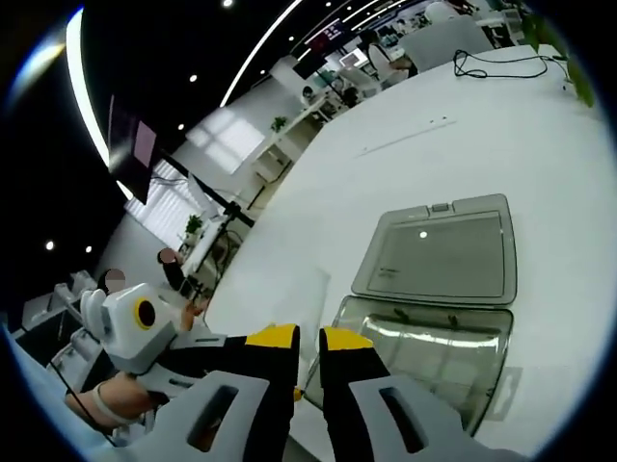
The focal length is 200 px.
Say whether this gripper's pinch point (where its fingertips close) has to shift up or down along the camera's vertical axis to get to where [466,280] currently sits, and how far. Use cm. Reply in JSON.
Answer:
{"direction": "up", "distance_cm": 2.4}

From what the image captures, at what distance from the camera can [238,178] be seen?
4.633 metres

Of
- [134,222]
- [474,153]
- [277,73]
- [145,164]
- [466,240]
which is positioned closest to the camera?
[466,240]

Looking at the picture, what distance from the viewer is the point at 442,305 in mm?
125

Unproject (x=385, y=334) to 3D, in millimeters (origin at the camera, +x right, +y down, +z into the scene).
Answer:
(79, 103, 184)

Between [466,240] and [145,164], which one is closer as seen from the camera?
[466,240]

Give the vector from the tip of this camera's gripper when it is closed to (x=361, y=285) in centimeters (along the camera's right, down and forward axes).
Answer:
(5.0, -0.9, 7.9)

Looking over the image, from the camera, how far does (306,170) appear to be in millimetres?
745

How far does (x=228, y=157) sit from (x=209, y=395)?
524.7 cm

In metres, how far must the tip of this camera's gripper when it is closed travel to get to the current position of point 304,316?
0.176

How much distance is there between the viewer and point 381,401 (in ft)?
0.152

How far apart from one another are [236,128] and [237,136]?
0.784ft

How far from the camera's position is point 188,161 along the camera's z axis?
13.216ft

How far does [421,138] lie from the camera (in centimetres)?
33.6

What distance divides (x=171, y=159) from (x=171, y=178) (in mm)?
4111

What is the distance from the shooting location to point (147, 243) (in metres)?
3.570

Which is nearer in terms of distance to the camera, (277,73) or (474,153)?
(474,153)

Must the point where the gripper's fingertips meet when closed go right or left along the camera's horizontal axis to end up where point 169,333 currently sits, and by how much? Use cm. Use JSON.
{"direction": "left", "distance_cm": 13.9}

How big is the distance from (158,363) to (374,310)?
22.0 centimetres

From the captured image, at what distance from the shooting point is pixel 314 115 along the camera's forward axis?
3.597m

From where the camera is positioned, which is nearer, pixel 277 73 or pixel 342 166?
pixel 342 166

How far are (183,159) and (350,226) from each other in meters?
5.080

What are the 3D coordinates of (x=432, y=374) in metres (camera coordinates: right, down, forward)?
(0.106, 0.121, 0.121)

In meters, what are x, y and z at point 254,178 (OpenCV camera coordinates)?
(-1.379, -1.418, 4.819)

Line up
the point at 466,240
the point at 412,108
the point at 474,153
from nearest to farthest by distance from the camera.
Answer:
1. the point at 466,240
2. the point at 474,153
3. the point at 412,108

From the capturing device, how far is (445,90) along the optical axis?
1.205 feet

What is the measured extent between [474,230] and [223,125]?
5.610 metres
